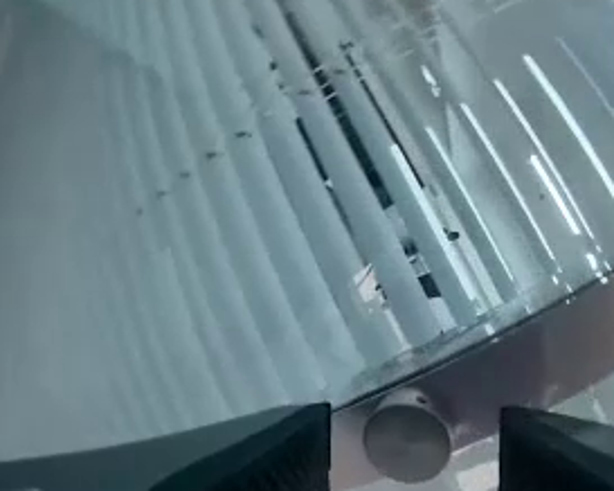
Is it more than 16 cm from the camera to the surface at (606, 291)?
no

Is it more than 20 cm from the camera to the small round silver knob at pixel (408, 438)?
no

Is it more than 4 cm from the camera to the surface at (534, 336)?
yes

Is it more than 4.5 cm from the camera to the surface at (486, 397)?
yes

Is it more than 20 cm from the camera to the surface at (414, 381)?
no

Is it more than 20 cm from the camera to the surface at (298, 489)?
no

